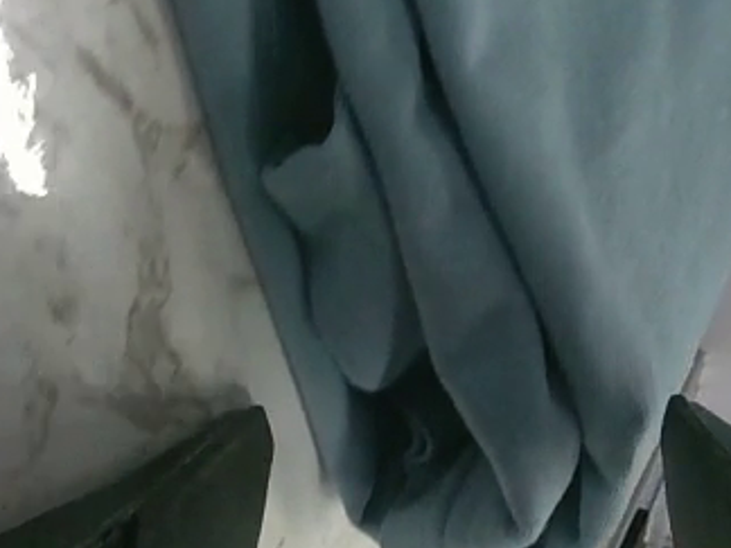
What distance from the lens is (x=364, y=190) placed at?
0.129 metres

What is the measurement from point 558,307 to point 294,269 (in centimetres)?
4.3

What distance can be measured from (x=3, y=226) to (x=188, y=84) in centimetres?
3.1

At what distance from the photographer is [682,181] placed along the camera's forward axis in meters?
0.161

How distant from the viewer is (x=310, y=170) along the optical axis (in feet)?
0.412

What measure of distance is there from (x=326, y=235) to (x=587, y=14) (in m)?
0.052

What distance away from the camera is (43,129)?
0.101 m

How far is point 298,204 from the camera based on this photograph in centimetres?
13.1

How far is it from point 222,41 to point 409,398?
0.079 meters

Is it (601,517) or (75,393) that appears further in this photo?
(601,517)

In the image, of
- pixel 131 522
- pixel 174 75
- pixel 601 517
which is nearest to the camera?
pixel 131 522

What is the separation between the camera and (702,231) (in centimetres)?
17.1

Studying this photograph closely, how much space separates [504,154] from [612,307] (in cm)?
3.4

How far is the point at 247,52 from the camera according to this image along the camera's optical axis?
118 millimetres

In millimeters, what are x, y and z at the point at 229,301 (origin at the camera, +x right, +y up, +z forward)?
(-21, -4, 139)

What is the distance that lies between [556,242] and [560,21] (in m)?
0.032

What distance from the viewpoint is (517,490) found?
5.75 inches

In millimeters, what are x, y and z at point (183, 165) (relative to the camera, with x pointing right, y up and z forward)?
(-24, 14, 122)

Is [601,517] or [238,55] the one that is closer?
[238,55]

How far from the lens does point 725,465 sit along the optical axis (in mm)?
106

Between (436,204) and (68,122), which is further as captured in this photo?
(436,204)

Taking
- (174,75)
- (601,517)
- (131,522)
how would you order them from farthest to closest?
(601,517)
(174,75)
(131,522)

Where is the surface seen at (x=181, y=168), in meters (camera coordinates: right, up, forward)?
(-0.024, 0.014, 0.122)
